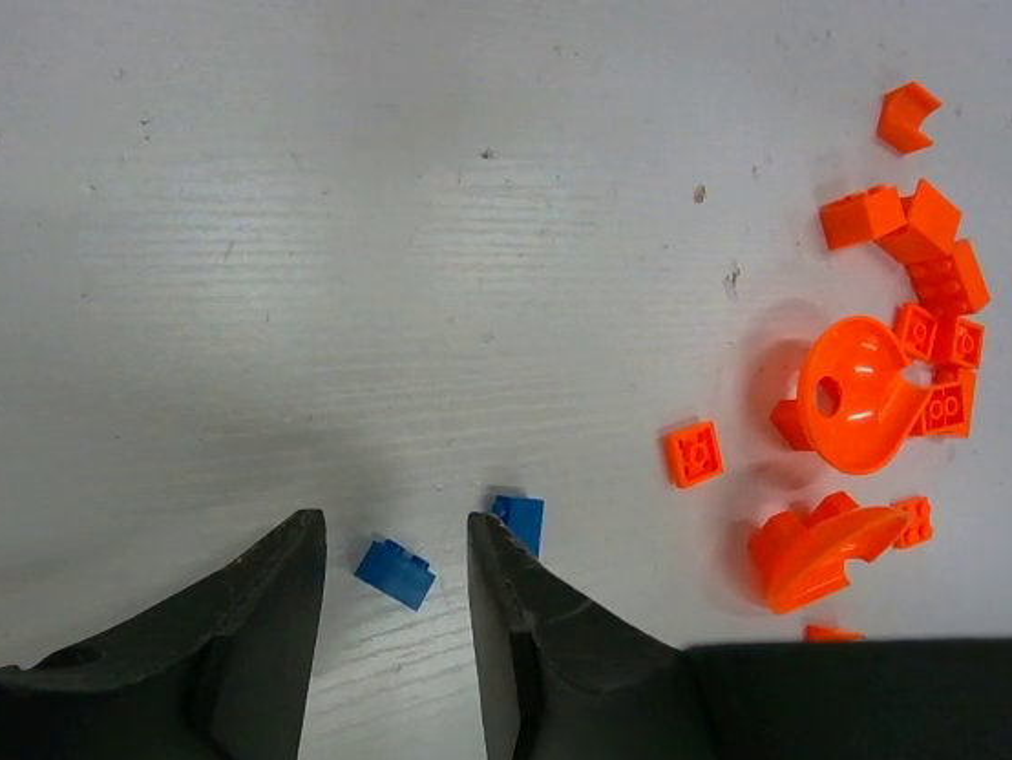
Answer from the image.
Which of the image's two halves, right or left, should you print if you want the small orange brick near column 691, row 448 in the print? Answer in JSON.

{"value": "right"}

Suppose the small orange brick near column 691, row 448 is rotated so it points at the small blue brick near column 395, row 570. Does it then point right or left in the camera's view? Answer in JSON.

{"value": "left"}

